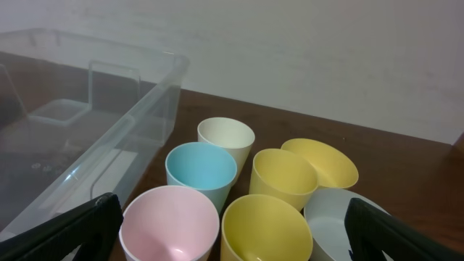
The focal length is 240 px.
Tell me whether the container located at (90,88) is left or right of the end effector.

From what I can see, left.

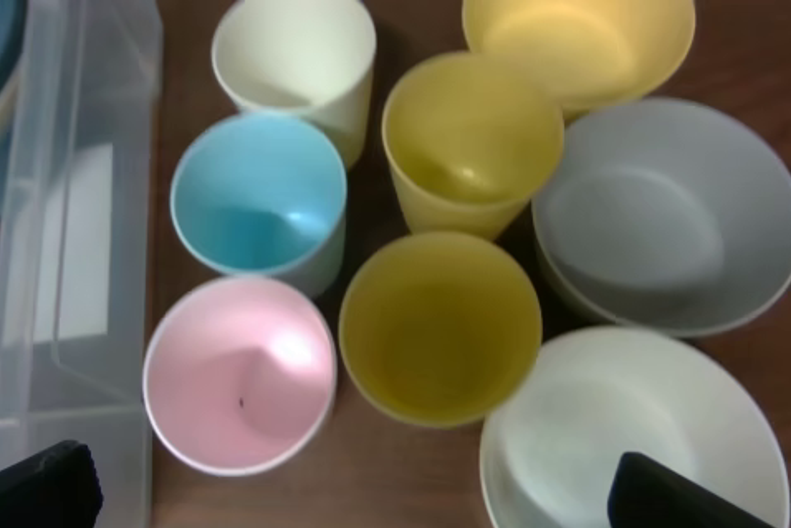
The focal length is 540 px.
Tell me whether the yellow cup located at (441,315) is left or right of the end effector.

From what I can see, right.

